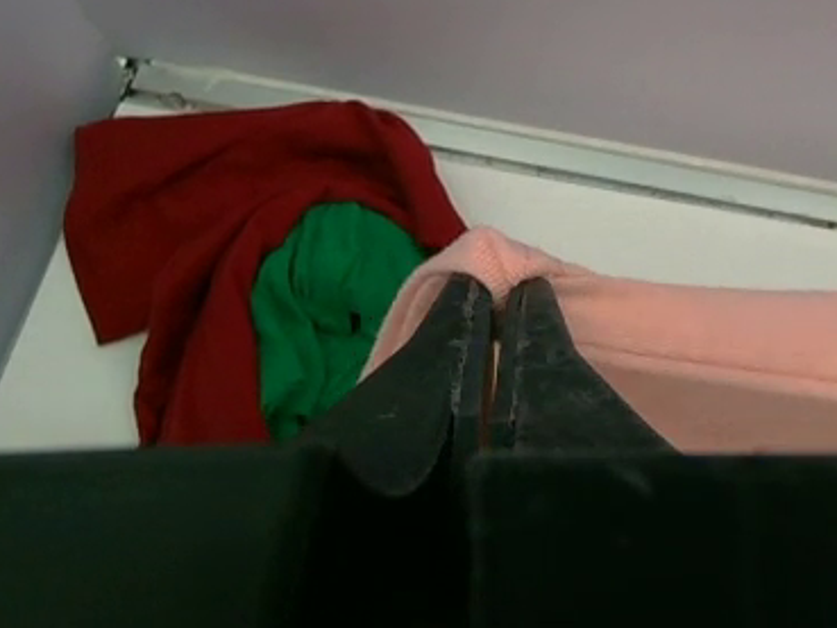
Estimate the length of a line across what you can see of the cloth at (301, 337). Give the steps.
Real span ≈ 12.8 cm
Opposite edges: (262, 410), (370, 209)
Span in pixels = sqrt((370 - 262)^2 + (410 - 209)^2) = 228 px
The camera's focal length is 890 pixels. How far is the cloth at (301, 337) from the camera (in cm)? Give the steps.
Distance from the camera = focal length * real span / span in pixels = 890 * 12.8 / 228 = 50.0 cm
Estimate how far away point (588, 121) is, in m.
0.64
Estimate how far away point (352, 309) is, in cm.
50.2
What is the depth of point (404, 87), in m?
0.64
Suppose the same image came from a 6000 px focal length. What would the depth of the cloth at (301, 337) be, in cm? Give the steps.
Distance from the camera = focal length * real span / span in pixels = 6000 * 12.8 / 228 = 336.8 cm
